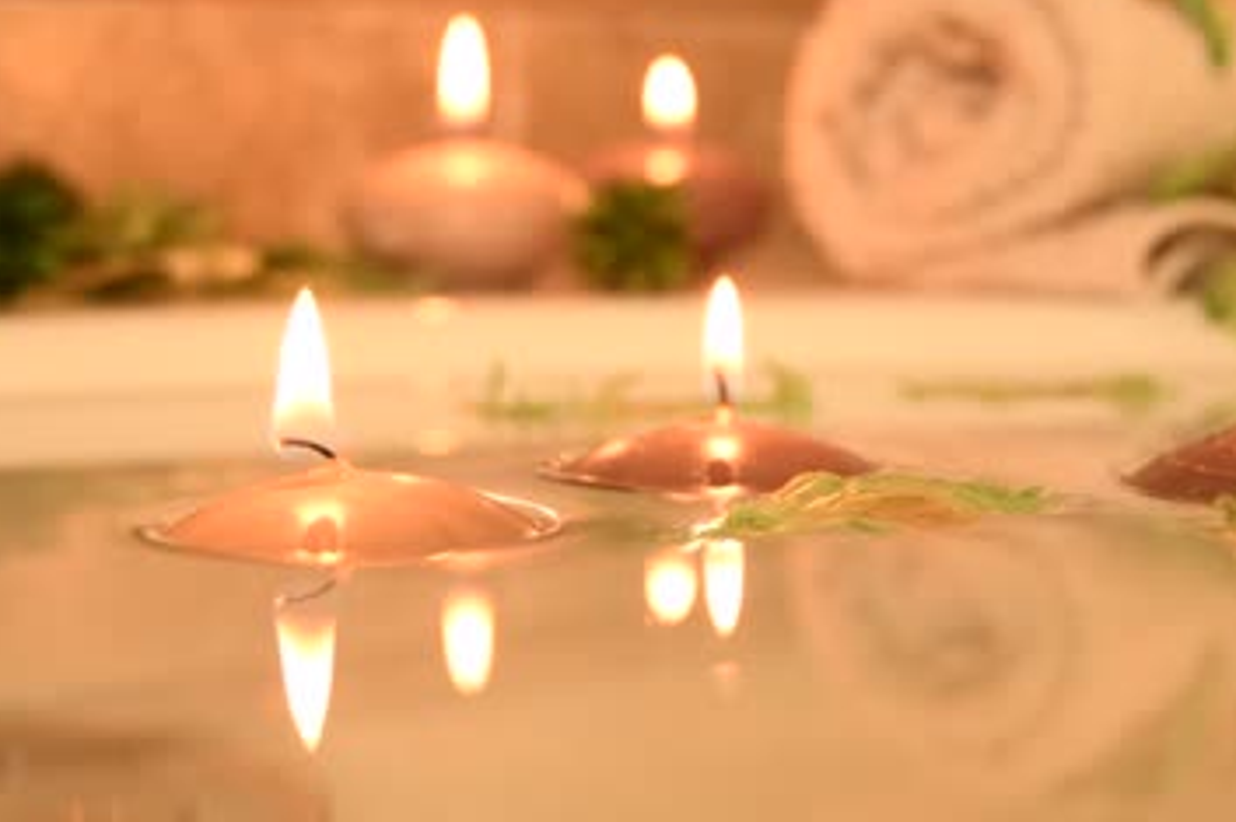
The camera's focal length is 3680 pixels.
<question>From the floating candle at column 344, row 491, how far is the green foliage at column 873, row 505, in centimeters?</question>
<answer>Taking depth into account, the floating candle at column 344, row 491 and the green foliage at column 873, row 505 are 7.2 centimeters apart.</answer>
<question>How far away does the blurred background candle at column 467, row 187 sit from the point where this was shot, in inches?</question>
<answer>Along the camera's viewing axis, the blurred background candle at column 467, row 187 is 28.0 inches out.</answer>
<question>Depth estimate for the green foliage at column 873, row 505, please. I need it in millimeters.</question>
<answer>From where the picture was taken, the green foliage at column 873, row 505 is about 481 millimeters away.</answer>
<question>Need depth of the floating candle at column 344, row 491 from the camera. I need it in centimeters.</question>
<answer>Relative to the camera, the floating candle at column 344, row 491 sits at a depth of 45.4 centimeters.</answer>
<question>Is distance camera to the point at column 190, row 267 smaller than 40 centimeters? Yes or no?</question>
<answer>no</answer>
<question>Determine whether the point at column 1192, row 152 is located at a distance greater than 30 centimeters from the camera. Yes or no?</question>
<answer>yes</answer>
